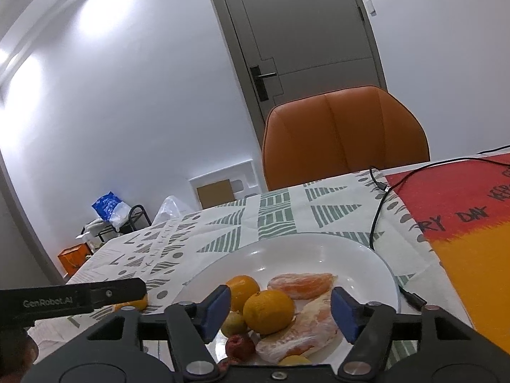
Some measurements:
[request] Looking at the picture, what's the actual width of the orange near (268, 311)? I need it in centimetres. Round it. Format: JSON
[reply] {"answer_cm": 4}
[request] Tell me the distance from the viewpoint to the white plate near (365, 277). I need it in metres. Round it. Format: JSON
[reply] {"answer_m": 0.22}
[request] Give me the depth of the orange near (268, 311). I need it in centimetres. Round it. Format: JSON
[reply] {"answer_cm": 21}
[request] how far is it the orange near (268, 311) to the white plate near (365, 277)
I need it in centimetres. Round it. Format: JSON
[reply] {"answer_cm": 9}
